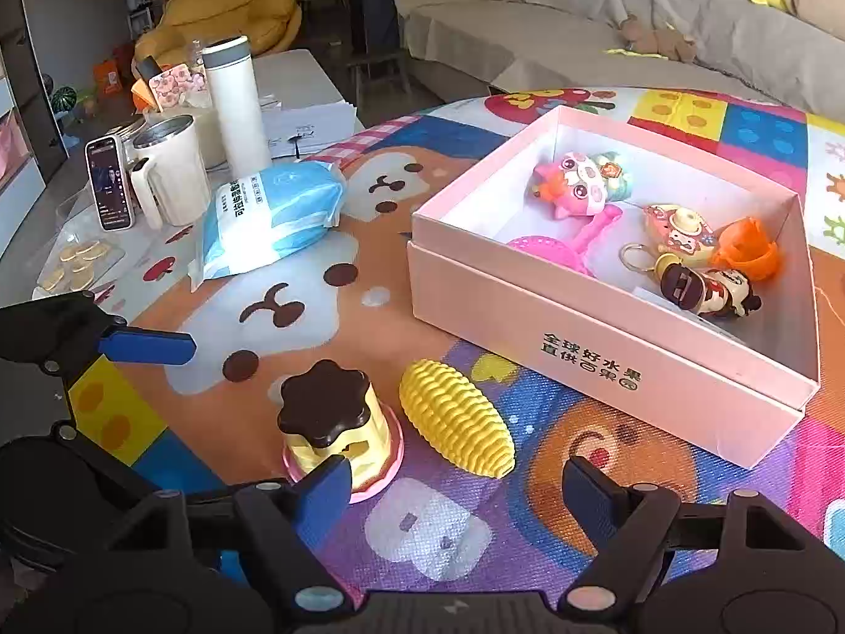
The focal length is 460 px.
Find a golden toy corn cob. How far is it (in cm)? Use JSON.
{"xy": [450, 414], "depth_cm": 18.7}
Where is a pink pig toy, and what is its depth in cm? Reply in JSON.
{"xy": [571, 182], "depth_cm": 30.4}
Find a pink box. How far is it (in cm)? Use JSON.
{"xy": [729, 388], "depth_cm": 17.0}
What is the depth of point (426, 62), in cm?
167.7
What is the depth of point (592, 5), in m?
1.40
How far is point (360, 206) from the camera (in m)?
0.34
